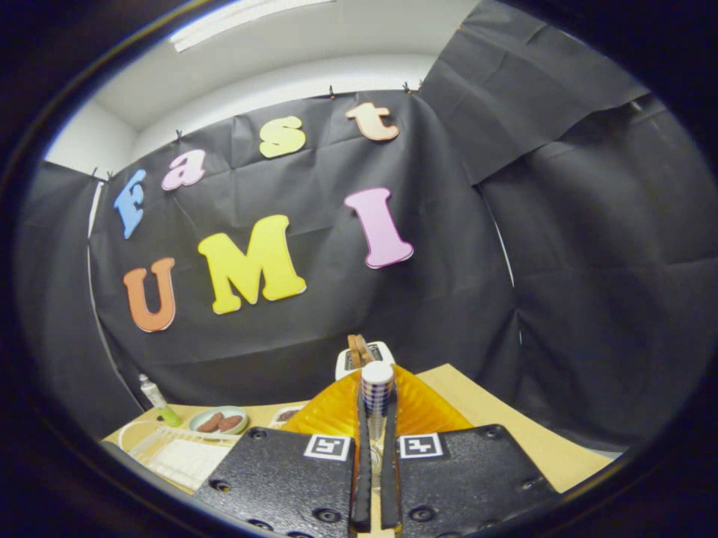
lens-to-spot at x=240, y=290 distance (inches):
29.6
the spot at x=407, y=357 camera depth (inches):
30.3
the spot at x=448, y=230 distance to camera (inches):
32.9
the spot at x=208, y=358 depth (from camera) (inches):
27.5
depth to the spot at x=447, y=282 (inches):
32.1
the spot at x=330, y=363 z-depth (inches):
29.0
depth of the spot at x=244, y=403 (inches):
26.9
